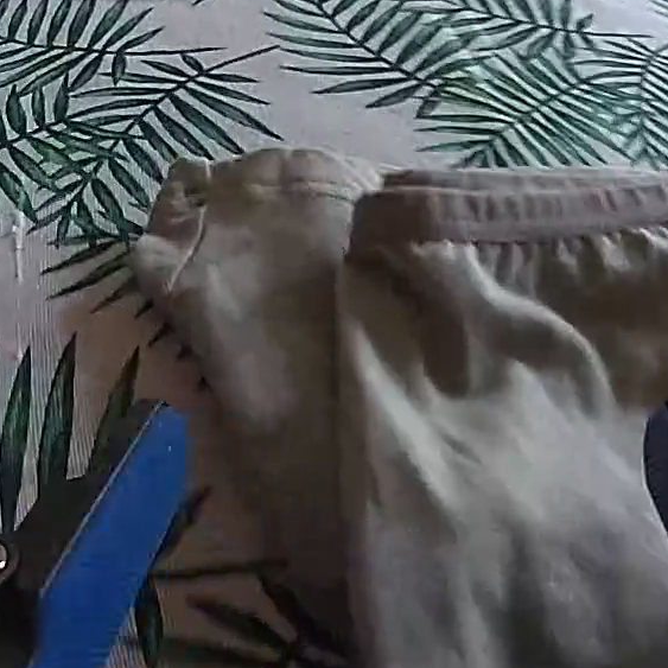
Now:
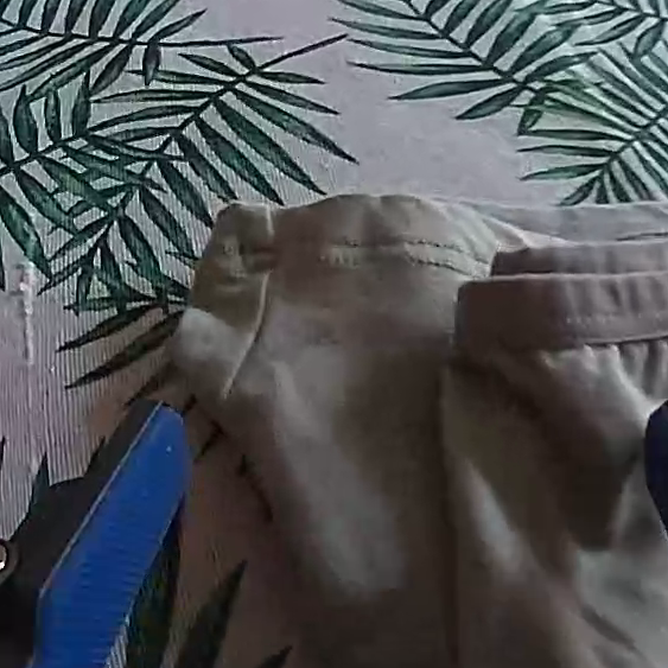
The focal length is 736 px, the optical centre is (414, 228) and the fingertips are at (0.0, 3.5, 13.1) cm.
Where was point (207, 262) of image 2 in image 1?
[159, 203]
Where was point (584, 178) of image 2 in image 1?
[469, 151]
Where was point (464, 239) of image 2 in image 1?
[356, 181]
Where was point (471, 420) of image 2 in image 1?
[352, 300]
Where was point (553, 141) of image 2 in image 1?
[445, 123]
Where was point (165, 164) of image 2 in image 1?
[129, 142]
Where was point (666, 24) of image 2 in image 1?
[557, 33]
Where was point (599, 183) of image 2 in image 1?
[482, 154]
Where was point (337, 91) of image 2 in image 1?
[269, 88]
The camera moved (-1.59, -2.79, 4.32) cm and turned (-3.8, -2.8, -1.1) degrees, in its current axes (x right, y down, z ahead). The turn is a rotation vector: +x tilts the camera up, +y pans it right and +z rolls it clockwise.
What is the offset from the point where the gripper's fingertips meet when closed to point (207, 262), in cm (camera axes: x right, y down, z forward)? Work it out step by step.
In image 1: (159, 203)
Lens distortion: small
With the camera's turn undone = (159, 203) rotated by (3.8, 2.8, 1.1) degrees = (199, 150)
Shift in y = 150 - 262 = -112 px
Pixels from centre = 150 - 228 = -78 px
Depth = (focal length · move down - pixels from centre · move ahead) / shift = (736 · (-2.79) - (-78) · 4.32) / (-112) = (-2053.44 - (-336.96)) / (-112) = -1716.48 / (-112) = 15.3 cm
Right of the camera = (x - centre x) · depth / focal length = (207 - 414) · 15.3 / 736 = -4.3 cm
Down from the camera = (y - centre y) · depth / focal length = (262 - 228) · 15.3 / 736 = 0.7 cm
Offset = (right, down, depth) - fingertips = (-4.3, 0.7, 15.3) - (0.0, 3.5, 13.1) = (-4.3, -2.8, 2.2) cm
Between the fingers? no
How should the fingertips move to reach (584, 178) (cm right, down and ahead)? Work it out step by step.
In image 1: (469, 151)
Lens distortion: small
With the camera's turn undone = (469, 151) rotated by (3.8, 2.8, 1.1) degrees = (508, 102)
Shift in x = 508 - 584 = -76 px
Pixels from centre = 508 - 414 = 94 px
Depth = (focal length · move right - pixels from centre · move ahead) / shift = (736 · (-1.59) - 94 · 4.32) / (-76) = (-1170.24 - 406.08) / (-76) = -1576.32 / (-76) = 20.7 cm
Right of the camera = (x - centre x) · depth / focal length = (584 - 414) · 20.7 / 736 = 4.8 cm
Down from the camera = (y - centre y) · depth / focal length = (178 - 228) · 20.7 / 736 = -1.4 cm
Offset = (right, down, depth) - fingertips = (4.8, -1.4, 20.7) - (0.0, 3.5, 13.1) = (4.8, -4.9, 7.6) cm
Between the fingers? no
